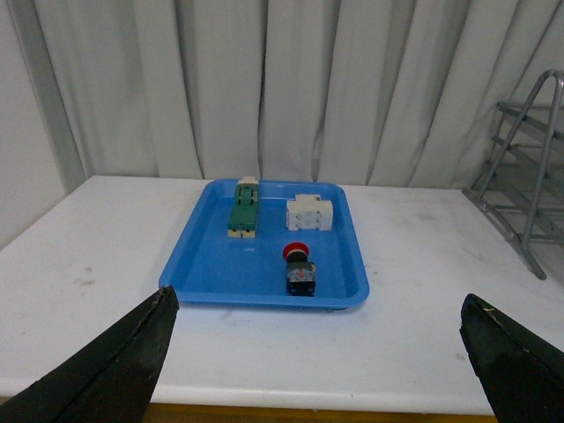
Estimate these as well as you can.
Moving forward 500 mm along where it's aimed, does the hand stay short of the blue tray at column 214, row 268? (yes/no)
No.
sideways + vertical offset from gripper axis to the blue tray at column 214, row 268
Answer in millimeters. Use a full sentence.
The in-plane displacement from the gripper axis to the blue tray at column 214, row 268 amounts to 105 mm to the left and 250 mm down.
